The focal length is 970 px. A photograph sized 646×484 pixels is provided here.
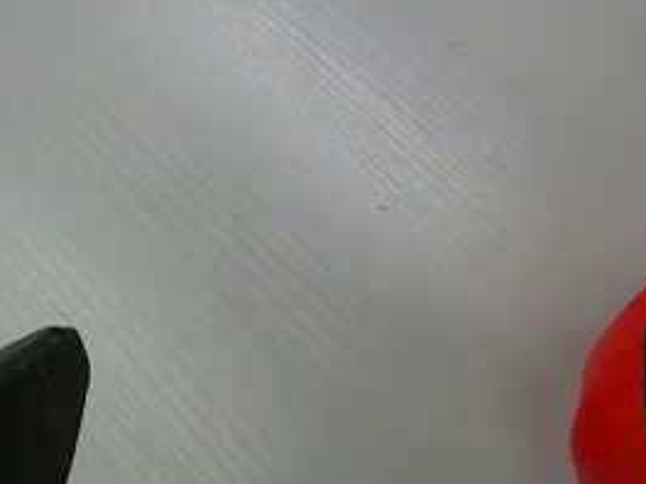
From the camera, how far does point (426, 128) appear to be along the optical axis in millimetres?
323

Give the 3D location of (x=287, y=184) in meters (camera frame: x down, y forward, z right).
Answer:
(-0.020, 0.331, -0.012)

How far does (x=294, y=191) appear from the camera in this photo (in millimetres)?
330

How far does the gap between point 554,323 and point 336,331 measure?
7.0cm

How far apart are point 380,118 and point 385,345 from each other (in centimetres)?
7.6

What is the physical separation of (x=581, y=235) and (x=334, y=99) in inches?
3.76

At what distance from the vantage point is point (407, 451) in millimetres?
308

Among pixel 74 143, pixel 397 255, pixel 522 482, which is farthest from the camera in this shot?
pixel 74 143

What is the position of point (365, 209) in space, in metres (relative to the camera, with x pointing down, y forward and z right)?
(-0.011, 0.323, 0.015)

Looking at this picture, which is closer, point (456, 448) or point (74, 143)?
point (456, 448)

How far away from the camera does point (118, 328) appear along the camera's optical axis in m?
0.34

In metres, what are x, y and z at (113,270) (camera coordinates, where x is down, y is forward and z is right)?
(0.010, 0.340, -0.072)

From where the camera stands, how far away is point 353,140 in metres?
0.33

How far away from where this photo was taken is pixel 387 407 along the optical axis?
0.31 meters

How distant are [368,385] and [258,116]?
0.10 meters

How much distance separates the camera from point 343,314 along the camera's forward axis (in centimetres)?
31.9

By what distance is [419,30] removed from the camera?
32.8cm

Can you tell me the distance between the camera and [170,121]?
1.129 feet

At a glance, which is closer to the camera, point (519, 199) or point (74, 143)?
point (519, 199)

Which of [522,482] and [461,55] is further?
[461,55]

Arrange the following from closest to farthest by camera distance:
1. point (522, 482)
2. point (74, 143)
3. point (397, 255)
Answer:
point (522, 482)
point (397, 255)
point (74, 143)

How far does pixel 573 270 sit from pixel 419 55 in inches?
3.52

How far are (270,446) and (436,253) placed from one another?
0.272ft
